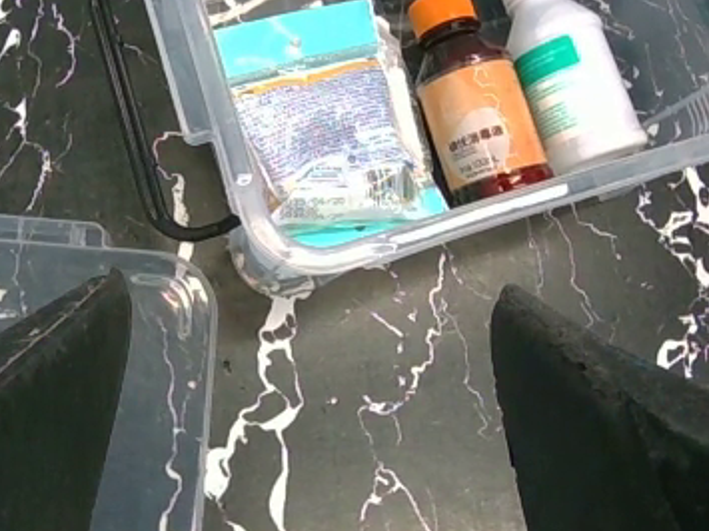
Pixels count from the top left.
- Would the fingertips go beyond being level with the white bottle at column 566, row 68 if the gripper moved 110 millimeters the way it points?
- No
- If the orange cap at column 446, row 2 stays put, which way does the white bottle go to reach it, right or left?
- Left
